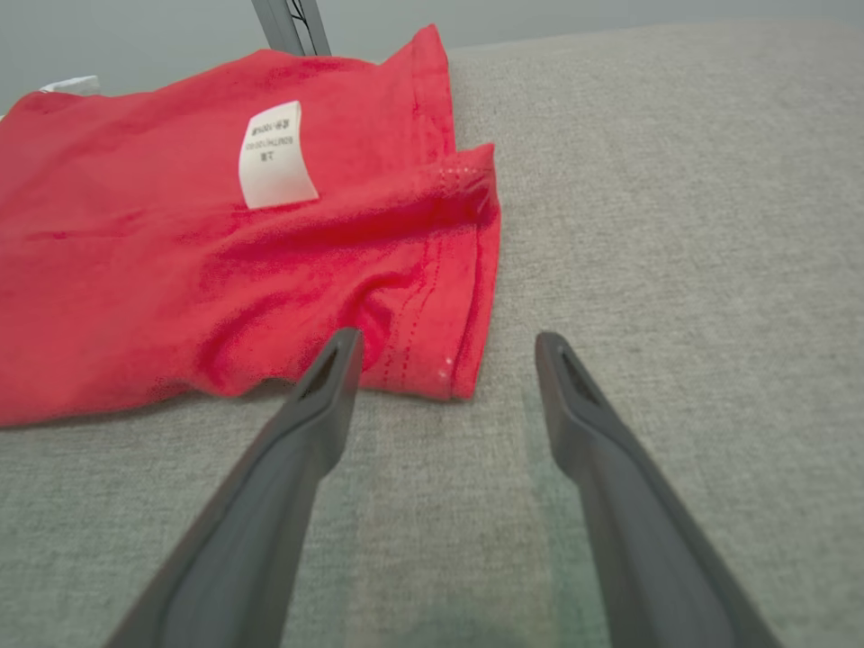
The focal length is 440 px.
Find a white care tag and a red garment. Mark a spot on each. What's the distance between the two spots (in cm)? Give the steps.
White care tag: pixel (273, 172), depth ≈ 14.3 cm
Red garment: pixel (93, 289), depth ≈ 15.1 cm
Gap across the image ≈ 7.7 cm
Depth gap = 15.1 − 14.3 = 0.8 cm
Straight-line distance = √(gap across the image² + depth gap²) = √(7.7² + 0.8²) = 7.7 cm
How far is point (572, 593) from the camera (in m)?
0.095
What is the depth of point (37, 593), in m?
0.103
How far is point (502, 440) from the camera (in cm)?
11.5
